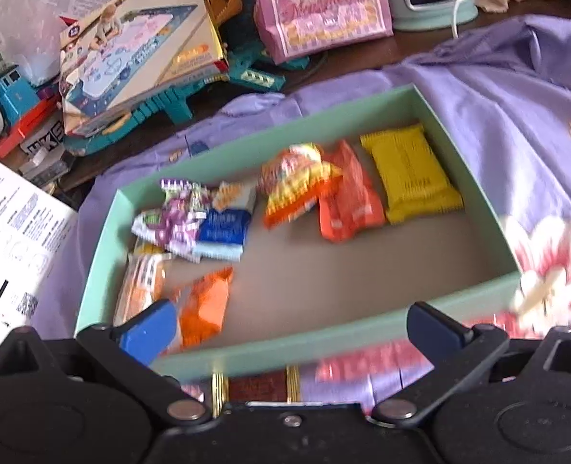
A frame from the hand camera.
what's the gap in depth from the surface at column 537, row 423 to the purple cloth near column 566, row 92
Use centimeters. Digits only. 27.1
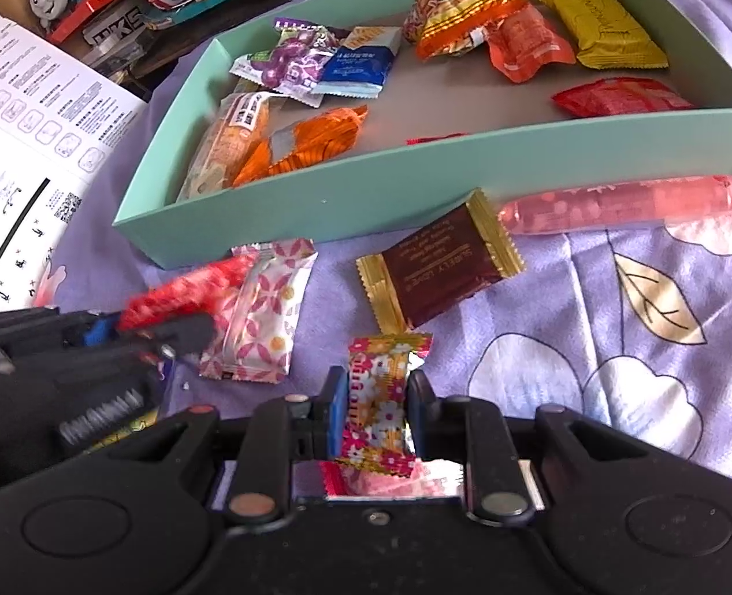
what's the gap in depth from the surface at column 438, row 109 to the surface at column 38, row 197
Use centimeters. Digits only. 18.2
